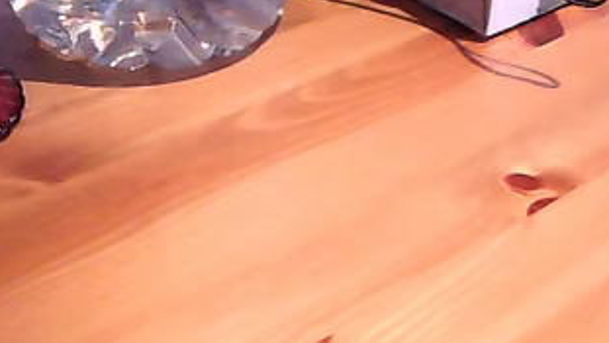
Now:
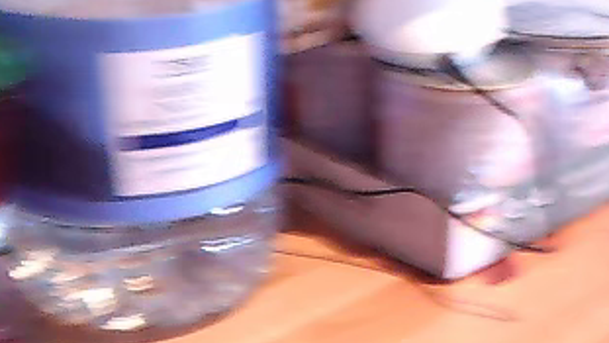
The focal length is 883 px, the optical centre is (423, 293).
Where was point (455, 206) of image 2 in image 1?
out of view
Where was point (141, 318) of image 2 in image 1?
[146, 57]
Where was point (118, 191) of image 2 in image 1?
out of view
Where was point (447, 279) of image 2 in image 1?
[485, 35]
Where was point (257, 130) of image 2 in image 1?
out of view
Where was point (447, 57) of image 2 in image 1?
out of view
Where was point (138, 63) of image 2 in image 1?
out of view
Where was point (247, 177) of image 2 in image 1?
out of view
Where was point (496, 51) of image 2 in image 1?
out of view
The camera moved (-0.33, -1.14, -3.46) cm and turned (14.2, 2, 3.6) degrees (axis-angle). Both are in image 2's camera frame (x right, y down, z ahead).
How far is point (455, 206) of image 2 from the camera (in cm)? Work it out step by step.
In image 1: out of view, so can't triangulate
Depth ~ 52.7 cm
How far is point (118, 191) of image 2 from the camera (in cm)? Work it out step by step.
In image 1: out of view, so can't triangulate
Depth ~ 43.1 cm
